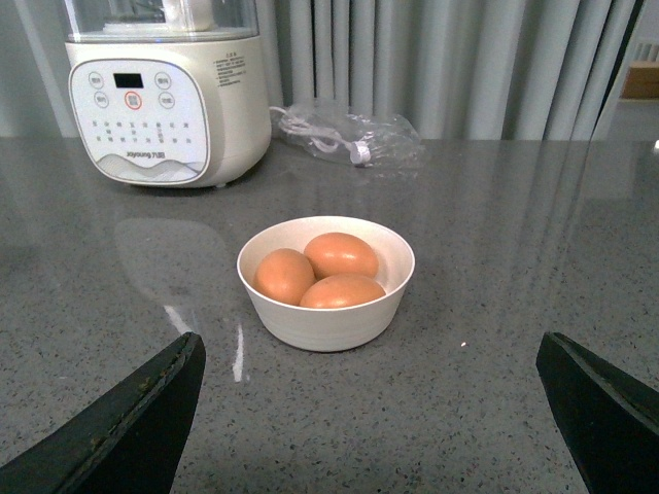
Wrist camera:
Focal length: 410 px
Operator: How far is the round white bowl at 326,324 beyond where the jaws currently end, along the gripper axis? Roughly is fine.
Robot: 11 cm.
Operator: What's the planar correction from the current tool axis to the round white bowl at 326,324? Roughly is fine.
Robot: 1 cm to the left / 9 cm down.
